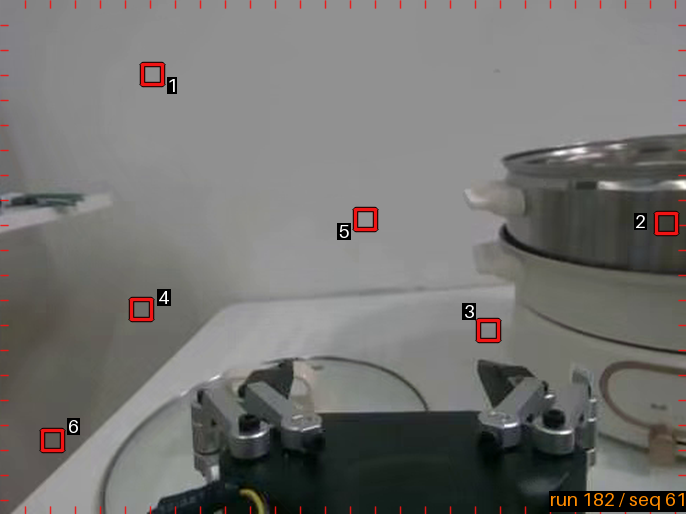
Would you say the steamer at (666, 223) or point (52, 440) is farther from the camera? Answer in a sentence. Of the pair the steamer at (666, 223) and point (52, 440), the one farther out is point (52, 440).
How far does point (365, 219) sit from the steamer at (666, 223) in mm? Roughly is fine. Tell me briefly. Straight-line distance, the steamer at (666, 223) to point (365, 219): 490mm.
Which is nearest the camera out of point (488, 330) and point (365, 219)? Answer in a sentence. Of point (365, 219) and point (488, 330), the one nearer the lens is point (488, 330).
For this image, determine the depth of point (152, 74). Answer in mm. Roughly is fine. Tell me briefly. The estimated depth of point (152, 74) from the camera is 723mm.
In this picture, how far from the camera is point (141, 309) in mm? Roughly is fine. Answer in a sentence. From the look of it, point (141, 309) is 836mm from the camera.
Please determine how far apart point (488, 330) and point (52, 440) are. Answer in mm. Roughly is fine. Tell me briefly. Measured point to point, point (488, 330) and point (52, 440) are 900mm apart.
